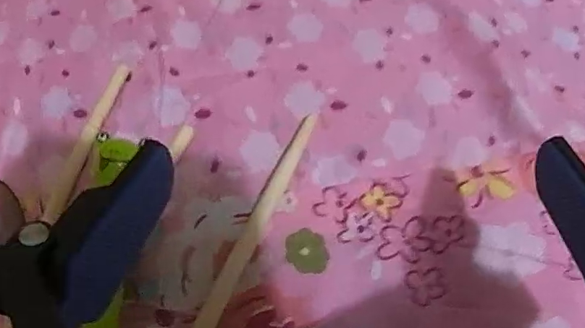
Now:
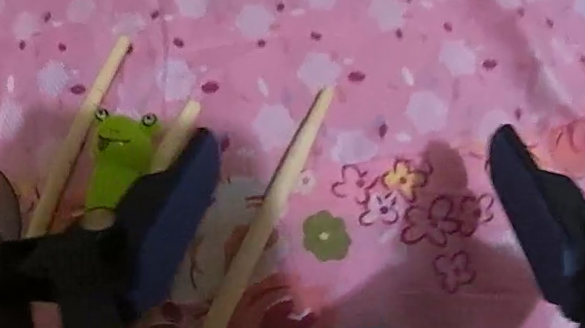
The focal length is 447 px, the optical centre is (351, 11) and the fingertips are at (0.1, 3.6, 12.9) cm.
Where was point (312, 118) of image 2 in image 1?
[296, 143]
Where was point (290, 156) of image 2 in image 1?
[275, 178]
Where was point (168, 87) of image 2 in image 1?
[164, 113]
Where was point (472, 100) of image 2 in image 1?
[447, 128]
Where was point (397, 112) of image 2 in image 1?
[375, 138]
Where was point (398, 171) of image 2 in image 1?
[375, 193]
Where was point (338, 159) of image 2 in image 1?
[319, 181]
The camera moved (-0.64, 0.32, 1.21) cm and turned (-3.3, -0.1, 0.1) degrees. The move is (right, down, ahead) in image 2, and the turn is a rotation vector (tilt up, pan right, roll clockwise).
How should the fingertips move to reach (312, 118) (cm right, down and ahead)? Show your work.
In image 1: (296, 143)
Lens distortion: too large to triangulate
Depth by eye ≈ 14.6 cm
Right of the camera = (x − centre x) × depth ÷ focal length = (312 − 351) × 14.6 ÷ 447 = -1.3 cm
Down from the camera = (y − centre y) × depth ÷ focal length = (118 − 11) × 14.6 ÷ 447 = 3.5 cm
Offset = (right, down, depth) − fingertips = (-1.3, 3.5, 14.6) − (0.1, 3.6, 12.9) = (-1.4, -0.1, 1.7) cm
Would the fingertips close on that exact spot? no
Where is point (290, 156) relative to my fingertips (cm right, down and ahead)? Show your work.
In image 1: (275, 178)
Lens distortion: too large to triangulate
Depth by eye ≈ 13.6 cm
Right of the camera ≈ -1.9 cm
Down from the camera ≈ 4.6 cm
Offset = (right, down, depth) − fingertips = (-1.9, 4.6, 13.6) − (0.1, 3.6, 12.9) = (-2.0, 1.0, 0.7) cm
Would the fingertips close on that exact spot? maybe
